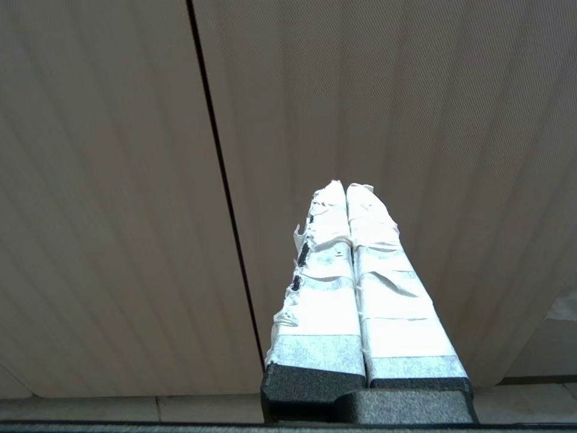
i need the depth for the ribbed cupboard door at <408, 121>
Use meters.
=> 0.332m or so.
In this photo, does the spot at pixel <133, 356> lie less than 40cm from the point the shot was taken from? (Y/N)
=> N
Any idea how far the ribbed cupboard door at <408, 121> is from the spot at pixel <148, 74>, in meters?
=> I'd say 0.213m.
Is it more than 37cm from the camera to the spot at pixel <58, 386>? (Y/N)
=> Y
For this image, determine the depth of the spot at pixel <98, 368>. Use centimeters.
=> About 63.6cm from the camera.
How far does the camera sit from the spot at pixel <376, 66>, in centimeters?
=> The depth is 30.1cm.
